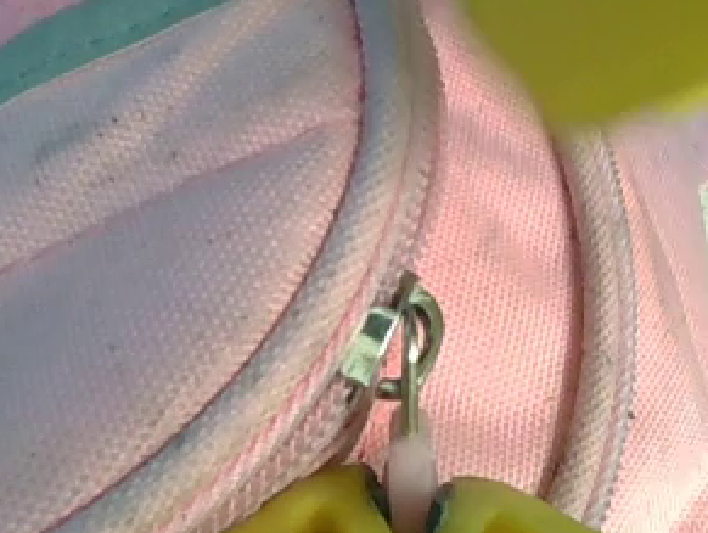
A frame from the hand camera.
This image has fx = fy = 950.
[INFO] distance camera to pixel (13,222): 92 mm
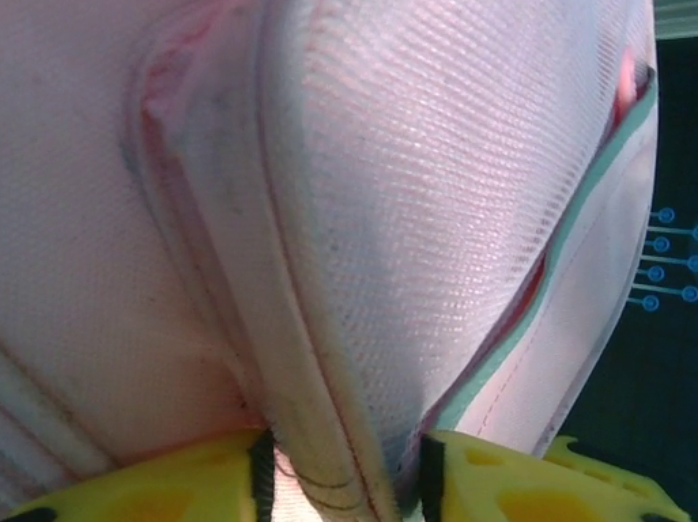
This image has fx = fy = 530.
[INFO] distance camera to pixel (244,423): 82 mm
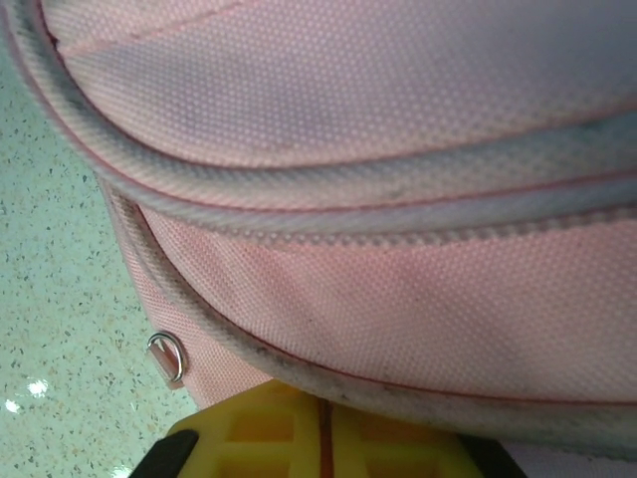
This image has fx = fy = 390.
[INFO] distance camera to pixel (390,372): 61 mm
